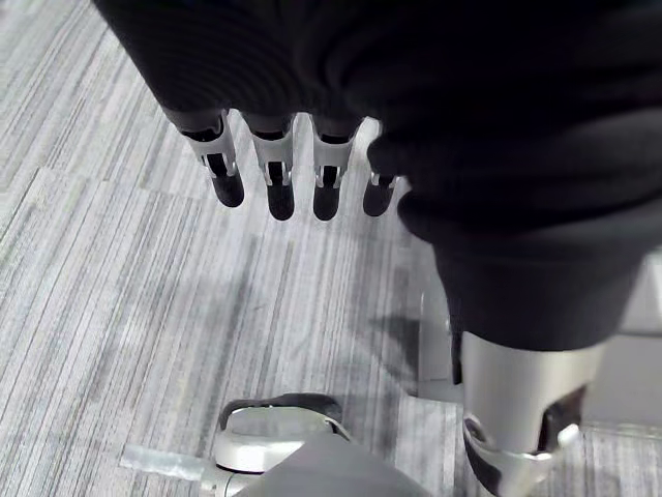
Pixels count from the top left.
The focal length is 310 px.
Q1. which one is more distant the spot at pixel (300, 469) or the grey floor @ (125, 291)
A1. The grey floor @ (125, 291).

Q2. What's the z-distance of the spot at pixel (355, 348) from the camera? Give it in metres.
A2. 0.558 metres or so.

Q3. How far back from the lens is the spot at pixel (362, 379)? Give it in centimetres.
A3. Around 54.4 centimetres.

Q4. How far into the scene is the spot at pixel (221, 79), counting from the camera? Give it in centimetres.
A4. It's about 6.6 centimetres away.

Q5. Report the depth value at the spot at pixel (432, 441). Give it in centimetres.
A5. It's roughly 52.3 centimetres from the lens.

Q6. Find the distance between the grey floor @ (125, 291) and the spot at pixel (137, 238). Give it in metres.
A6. It comes to 0.100 metres.

